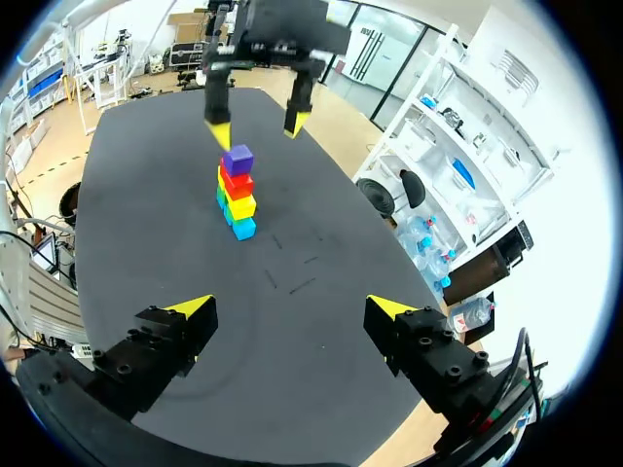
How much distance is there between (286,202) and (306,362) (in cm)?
30.8

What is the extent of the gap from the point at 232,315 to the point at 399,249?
0.414 metres

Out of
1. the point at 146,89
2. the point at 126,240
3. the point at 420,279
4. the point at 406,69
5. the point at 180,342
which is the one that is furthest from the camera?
the point at 406,69

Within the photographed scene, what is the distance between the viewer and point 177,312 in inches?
2.87

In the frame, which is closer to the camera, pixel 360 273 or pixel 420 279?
pixel 360 273

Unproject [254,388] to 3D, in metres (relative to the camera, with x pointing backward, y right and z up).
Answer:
(-0.220, -0.061, -0.230)

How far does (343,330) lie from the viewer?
315mm

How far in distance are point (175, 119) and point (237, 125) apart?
0.195 m

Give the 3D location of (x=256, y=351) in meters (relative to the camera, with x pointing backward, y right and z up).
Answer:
(-0.254, -0.060, -0.181)

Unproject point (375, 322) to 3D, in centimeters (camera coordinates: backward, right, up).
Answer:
(-9.4, 4.1, -5.0)

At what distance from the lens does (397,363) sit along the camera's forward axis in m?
0.065

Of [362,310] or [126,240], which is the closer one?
[126,240]

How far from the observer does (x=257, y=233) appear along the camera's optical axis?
0.364 metres

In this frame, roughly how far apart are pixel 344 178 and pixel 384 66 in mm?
3417

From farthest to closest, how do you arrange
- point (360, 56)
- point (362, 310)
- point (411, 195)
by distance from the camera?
point (360, 56) → point (411, 195) → point (362, 310)

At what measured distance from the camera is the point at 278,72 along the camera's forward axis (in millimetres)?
3302

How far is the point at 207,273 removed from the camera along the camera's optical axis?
0.293 m

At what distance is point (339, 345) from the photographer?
0.297 metres

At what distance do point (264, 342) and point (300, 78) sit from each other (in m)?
0.348

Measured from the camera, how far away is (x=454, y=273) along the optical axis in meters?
1.341

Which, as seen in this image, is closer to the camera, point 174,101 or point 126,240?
point 126,240

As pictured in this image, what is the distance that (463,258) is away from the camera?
1.111 metres

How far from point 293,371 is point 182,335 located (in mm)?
257
